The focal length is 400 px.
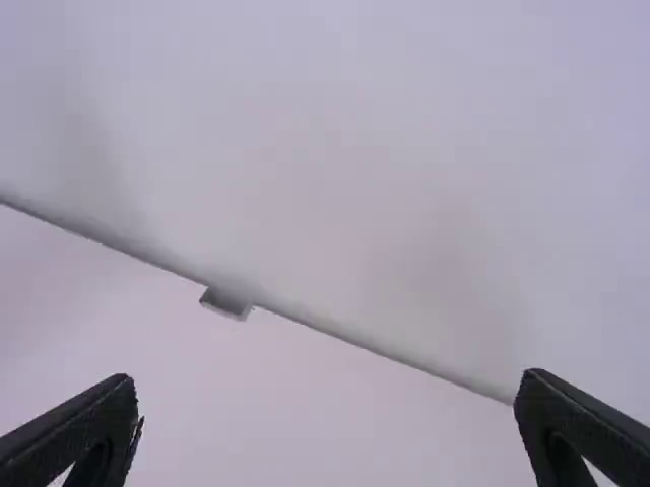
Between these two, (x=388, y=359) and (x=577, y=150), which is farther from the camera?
(x=388, y=359)

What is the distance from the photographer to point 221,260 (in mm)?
530

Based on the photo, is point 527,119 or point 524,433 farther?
point 527,119

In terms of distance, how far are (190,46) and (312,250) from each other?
0.798 ft

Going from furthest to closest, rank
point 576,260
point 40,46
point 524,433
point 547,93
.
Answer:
1. point 40,46
2. point 576,260
3. point 547,93
4. point 524,433

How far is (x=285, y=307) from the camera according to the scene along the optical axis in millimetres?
546

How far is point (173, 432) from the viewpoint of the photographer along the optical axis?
0.396 m

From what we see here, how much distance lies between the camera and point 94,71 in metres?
0.414

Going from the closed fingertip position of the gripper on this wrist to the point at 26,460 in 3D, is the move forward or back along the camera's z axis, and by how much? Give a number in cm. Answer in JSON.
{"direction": "back", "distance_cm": 3.3}

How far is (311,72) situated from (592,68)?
8.62 inches

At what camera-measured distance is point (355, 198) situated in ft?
1.350

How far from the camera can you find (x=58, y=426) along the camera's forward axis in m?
0.069

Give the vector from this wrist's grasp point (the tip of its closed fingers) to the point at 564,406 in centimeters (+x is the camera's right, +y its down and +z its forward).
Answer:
(4.5, -0.4, -1.9)

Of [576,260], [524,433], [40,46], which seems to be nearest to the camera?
[524,433]

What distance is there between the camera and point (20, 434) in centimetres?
6.5

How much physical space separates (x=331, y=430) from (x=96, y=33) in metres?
0.475

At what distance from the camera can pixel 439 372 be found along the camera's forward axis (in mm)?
529

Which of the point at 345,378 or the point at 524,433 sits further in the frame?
the point at 345,378

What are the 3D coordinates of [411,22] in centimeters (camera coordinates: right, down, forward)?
(6.6, -17.5, 30.6)

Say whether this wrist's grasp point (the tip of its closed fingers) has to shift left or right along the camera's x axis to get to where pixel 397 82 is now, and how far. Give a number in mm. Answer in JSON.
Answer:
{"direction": "right", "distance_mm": 59}

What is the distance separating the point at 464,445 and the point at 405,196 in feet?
0.978

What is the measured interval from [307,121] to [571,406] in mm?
345

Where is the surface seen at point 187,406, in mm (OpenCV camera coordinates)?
(-147, 167, 418)

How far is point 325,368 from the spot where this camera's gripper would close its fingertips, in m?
0.409

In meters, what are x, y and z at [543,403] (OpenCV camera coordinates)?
(0.046, 0.033, 0.083)

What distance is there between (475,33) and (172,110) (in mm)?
299

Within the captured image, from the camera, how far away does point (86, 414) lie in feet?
0.249
